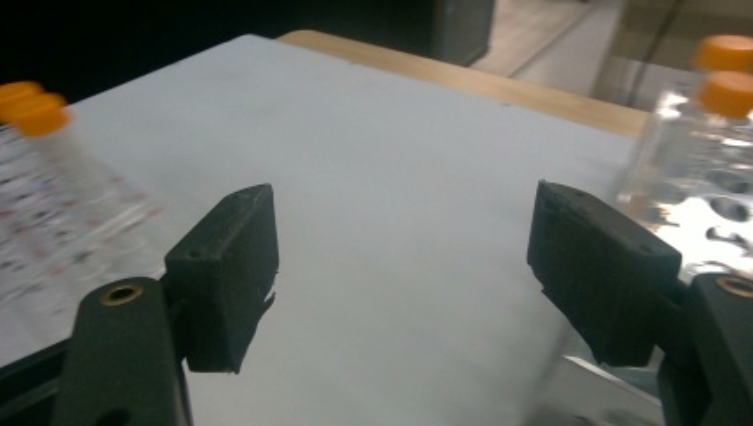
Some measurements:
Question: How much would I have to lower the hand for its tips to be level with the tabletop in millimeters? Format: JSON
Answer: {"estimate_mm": 116}

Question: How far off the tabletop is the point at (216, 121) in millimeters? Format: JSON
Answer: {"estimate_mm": 0}

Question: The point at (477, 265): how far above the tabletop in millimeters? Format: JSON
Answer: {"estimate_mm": 0}

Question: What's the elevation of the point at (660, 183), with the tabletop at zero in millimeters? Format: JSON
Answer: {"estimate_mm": 79}

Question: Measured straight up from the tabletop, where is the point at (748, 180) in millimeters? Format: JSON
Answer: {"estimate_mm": 73}

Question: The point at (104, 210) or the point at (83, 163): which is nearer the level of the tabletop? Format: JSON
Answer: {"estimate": "point at (104, 210)"}

